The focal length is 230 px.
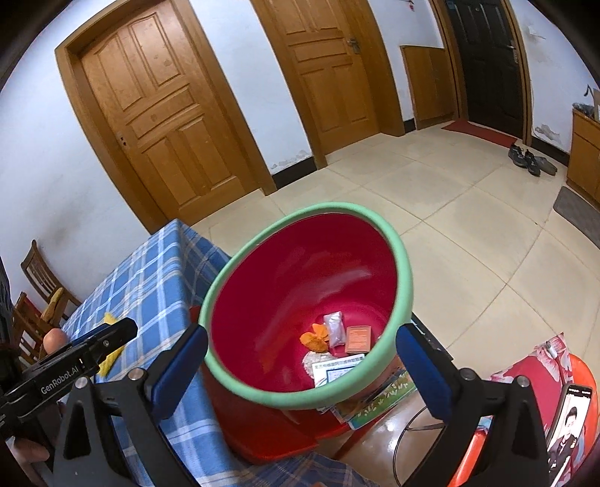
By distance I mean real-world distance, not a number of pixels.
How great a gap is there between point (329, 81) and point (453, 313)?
6.136ft

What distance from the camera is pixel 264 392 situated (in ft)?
0.561

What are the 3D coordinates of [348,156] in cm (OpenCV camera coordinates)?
(38.5, -84.3, 170.4)

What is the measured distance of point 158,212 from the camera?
1.498 meters

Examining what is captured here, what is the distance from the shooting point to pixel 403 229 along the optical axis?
38.43 inches

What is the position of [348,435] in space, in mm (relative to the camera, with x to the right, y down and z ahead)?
(124, 454, 460)

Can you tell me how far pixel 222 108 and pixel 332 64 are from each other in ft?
3.182

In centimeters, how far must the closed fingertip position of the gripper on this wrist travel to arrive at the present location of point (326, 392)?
7.4

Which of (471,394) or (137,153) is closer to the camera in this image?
(471,394)

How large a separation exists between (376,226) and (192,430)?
26.0 centimetres

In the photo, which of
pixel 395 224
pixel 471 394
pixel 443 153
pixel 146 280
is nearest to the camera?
pixel 471 394

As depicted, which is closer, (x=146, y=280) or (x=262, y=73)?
(x=146, y=280)

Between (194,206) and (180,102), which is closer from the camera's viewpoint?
(180,102)

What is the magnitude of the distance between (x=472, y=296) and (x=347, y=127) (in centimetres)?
174.7

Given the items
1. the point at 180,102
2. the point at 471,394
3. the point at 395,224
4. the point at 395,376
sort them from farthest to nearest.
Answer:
the point at 180,102 > the point at 395,224 > the point at 395,376 > the point at 471,394

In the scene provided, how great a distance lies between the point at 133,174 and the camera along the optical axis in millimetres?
1263

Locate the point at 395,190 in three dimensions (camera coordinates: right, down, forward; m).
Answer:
(0.543, -0.400, 1.204)

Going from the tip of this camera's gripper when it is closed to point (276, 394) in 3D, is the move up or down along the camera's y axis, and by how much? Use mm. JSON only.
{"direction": "down", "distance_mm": 74}

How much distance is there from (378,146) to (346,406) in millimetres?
1916

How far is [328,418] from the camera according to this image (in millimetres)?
343

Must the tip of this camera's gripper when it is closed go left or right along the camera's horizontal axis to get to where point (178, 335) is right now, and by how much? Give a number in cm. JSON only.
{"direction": "left", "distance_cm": 13.0}

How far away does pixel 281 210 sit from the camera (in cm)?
142.2

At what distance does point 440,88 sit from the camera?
154.3 centimetres

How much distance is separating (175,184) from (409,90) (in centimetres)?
218.6

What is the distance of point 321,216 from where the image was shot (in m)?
0.297

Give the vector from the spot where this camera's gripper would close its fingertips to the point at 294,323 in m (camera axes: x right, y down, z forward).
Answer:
(-0.014, 0.086, 0.305)

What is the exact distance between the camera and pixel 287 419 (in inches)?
11.95
